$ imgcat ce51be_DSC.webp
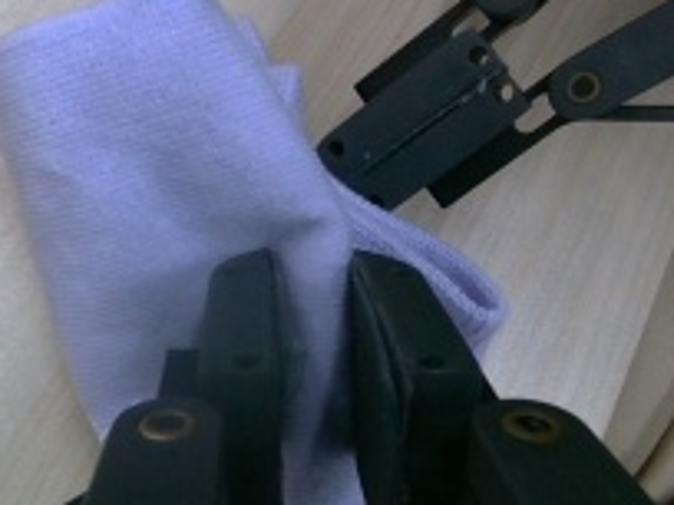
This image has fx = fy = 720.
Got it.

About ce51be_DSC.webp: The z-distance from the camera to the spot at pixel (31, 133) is 8.1 centimeters.
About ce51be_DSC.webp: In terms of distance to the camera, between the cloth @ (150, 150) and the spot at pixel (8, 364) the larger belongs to the spot at pixel (8, 364).
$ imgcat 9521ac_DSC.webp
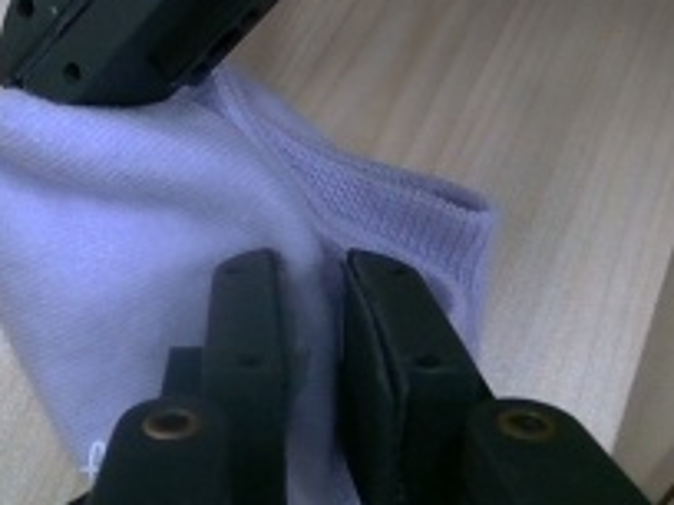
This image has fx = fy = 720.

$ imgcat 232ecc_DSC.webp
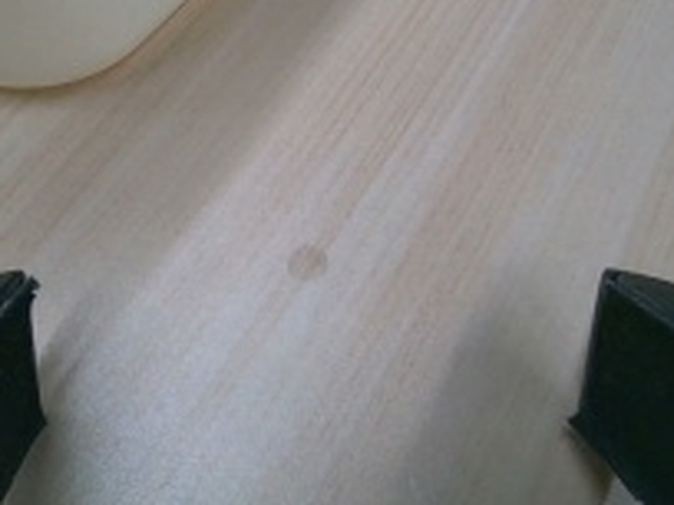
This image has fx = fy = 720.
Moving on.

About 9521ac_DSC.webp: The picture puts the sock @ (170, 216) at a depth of 9.2 centimeters.
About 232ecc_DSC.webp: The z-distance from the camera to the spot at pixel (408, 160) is 12.9 centimeters.
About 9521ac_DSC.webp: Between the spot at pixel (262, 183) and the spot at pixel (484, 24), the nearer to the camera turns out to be the spot at pixel (262, 183).
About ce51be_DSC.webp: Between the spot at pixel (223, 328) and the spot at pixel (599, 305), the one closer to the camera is the spot at pixel (223, 328).
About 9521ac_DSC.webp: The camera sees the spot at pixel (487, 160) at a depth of 15.4 centimeters.
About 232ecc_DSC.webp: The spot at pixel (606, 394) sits 8.8 centimeters from the camera.
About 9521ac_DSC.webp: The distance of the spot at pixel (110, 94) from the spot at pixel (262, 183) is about 2.3 centimeters.
